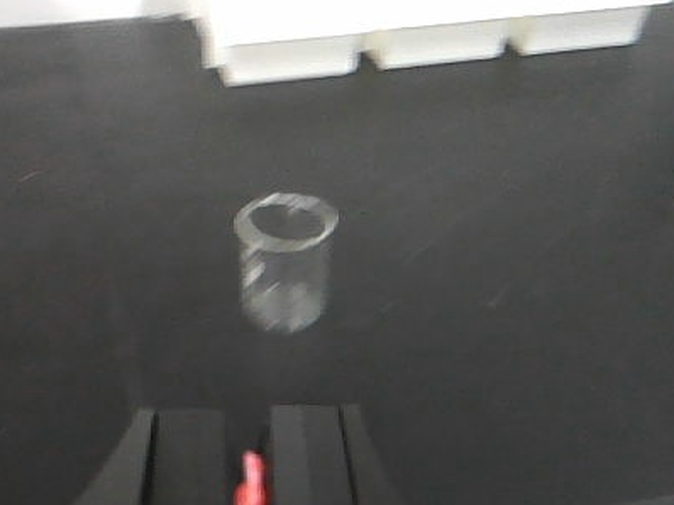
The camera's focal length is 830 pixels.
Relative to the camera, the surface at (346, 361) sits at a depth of 19.8in.
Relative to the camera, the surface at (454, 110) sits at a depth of 30.9in.
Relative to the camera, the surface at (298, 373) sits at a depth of 19.3in.
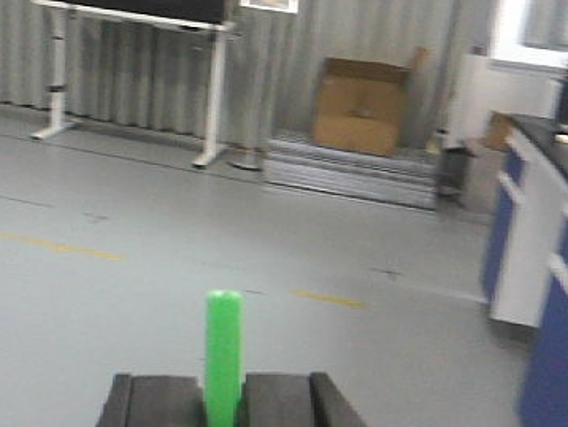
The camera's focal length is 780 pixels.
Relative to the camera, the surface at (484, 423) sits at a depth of 89.4in.
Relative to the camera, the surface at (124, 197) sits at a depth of 151.0in.
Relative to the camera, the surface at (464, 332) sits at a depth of 113.3in.
